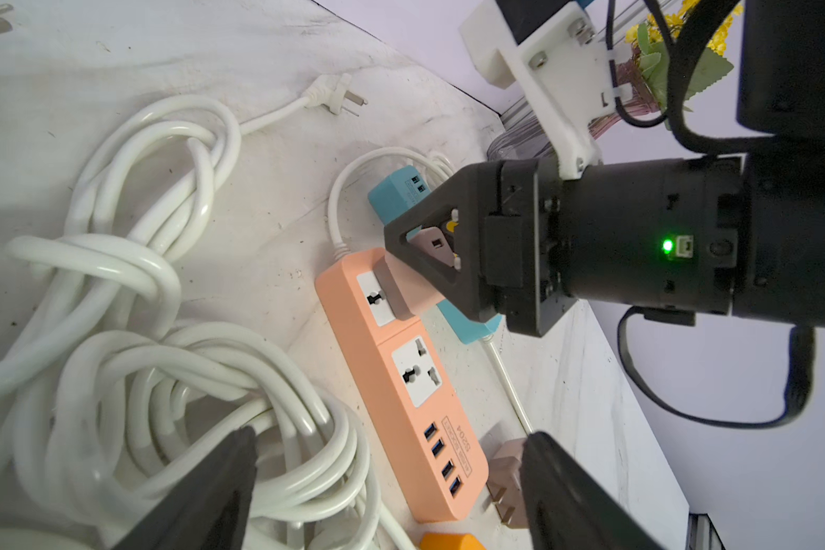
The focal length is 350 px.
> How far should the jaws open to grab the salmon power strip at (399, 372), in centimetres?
My estimate is 5.6 cm.
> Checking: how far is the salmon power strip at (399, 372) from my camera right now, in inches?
The salmon power strip at (399, 372) sits about 8.6 in away.
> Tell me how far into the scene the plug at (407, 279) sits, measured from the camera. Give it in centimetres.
Looks like 22.2 cm.
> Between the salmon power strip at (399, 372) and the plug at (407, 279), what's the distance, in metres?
It comes to 0.054 m.
